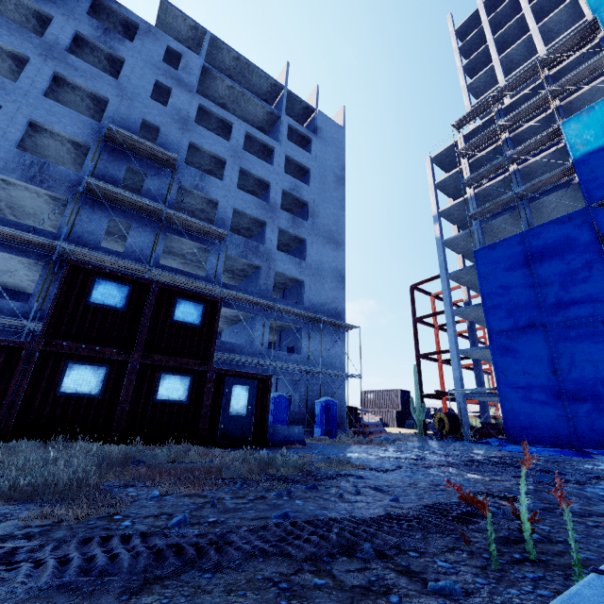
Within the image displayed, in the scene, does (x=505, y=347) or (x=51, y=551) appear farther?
(x=505, y=347)

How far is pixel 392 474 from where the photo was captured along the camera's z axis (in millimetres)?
6742

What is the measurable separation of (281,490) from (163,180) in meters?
21.0

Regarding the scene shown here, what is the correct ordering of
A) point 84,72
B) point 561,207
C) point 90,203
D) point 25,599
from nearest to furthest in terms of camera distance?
1. point 25,599
2. point 90,203
3. point 84,72
4. point 561,207

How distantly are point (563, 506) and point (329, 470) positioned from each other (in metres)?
5.18

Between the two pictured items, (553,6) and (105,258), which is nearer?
(105,258)

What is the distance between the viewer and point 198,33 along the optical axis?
87.4 feet

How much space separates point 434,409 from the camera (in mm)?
35188

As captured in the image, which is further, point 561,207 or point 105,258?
point 561,207

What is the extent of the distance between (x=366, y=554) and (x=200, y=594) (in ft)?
4.47

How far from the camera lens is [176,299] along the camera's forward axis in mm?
10648

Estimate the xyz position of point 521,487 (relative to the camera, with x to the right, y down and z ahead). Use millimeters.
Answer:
(2090, 1767, 2877)

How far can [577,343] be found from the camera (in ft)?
65.4

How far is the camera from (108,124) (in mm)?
17250

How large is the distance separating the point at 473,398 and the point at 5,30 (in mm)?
41665

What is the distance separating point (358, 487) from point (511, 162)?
33.4m

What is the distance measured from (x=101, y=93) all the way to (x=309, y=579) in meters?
26.4

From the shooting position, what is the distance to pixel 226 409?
10.7 metres

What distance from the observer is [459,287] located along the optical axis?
3394 centimetres

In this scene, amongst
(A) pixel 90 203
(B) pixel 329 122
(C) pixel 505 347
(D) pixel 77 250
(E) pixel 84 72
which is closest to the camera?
(D) pixel 77 250

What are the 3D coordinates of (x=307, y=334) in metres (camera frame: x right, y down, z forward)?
(0.41, 2.56, 23.70)

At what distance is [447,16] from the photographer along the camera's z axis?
151 ft

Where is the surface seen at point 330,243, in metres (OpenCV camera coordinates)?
(2.69, -5.51, 28.19)
